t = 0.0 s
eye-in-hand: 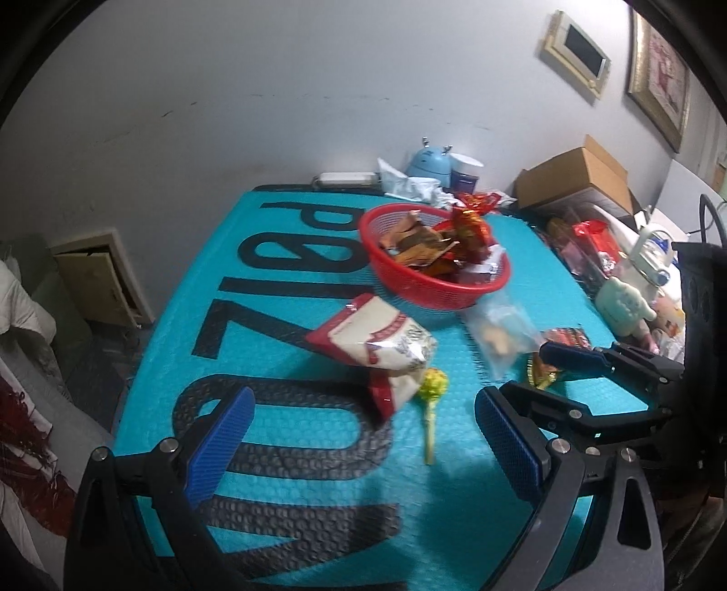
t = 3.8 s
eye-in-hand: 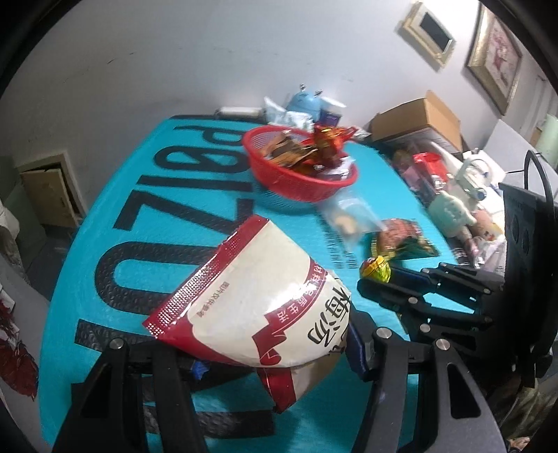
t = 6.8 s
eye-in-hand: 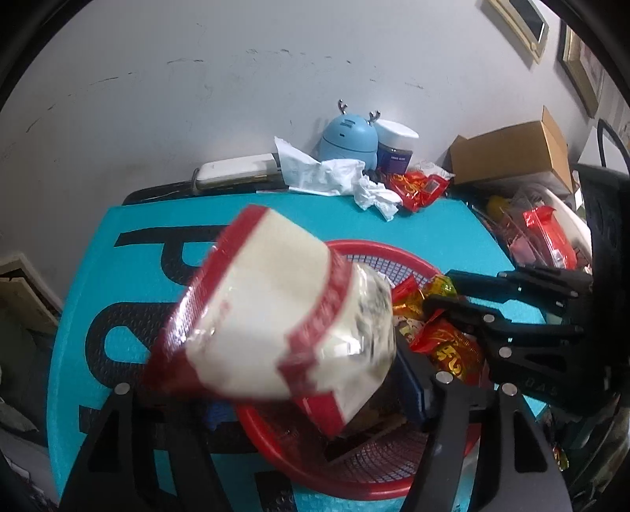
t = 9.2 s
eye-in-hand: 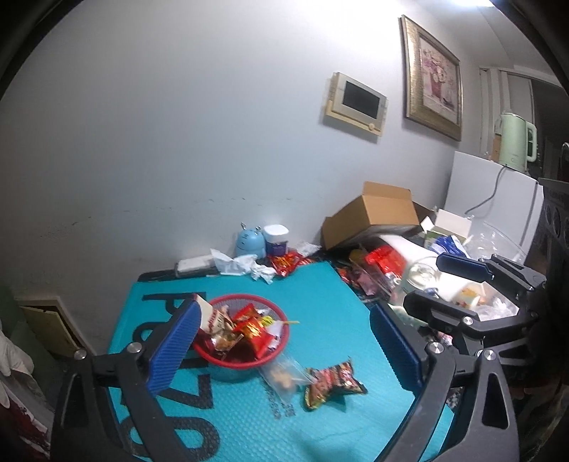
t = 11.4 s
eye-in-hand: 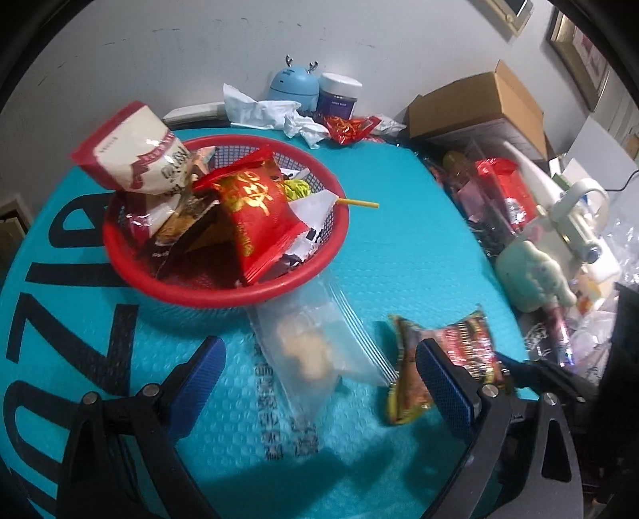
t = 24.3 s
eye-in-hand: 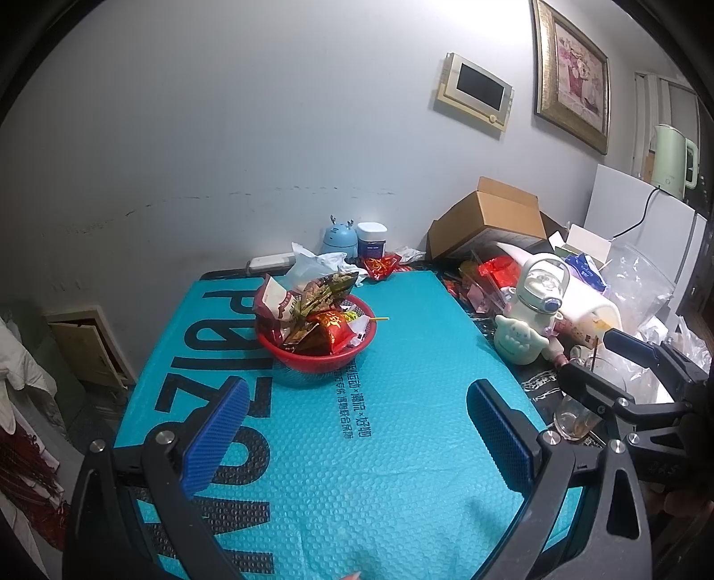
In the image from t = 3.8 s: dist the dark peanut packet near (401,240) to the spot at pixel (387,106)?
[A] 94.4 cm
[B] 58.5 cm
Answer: [B]
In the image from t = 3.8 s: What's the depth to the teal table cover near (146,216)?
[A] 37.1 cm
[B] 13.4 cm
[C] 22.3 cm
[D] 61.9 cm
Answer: [C]
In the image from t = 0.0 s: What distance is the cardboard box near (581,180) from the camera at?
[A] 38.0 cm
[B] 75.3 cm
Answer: [A]
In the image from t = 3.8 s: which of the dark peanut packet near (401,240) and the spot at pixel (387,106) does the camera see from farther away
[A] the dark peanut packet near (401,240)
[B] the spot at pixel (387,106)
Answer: [B]
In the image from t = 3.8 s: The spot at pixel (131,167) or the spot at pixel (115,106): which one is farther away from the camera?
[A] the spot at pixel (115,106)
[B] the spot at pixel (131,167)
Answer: [A]
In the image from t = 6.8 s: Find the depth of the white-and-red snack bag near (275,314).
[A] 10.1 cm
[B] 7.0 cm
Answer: [B]
